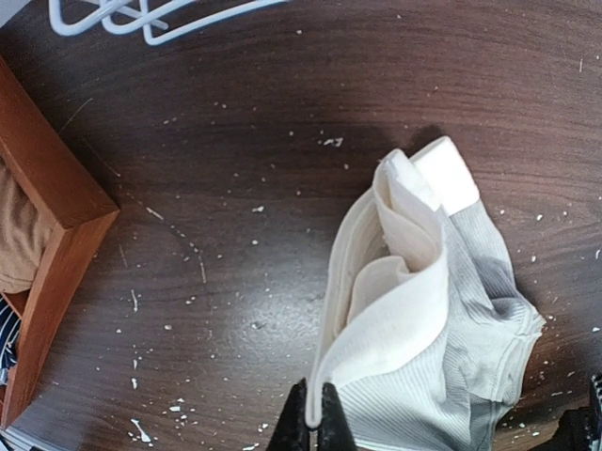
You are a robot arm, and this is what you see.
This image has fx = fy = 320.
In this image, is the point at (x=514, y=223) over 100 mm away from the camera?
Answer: yes
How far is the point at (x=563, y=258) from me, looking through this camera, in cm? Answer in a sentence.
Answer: Seen from the camera, the point at (x=563, y=258) lies at a depth of 16 cm.
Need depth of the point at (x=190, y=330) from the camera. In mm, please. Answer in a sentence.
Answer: The estimated depth of the point at (x=190, y=330) from the camera is 184 mm.
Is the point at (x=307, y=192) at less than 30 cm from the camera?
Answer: yes
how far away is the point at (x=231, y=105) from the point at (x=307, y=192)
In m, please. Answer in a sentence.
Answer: The real-world distance between the point at (x=307, y=192) and the point at (x=231, y=105) is approximately 0.06 m.
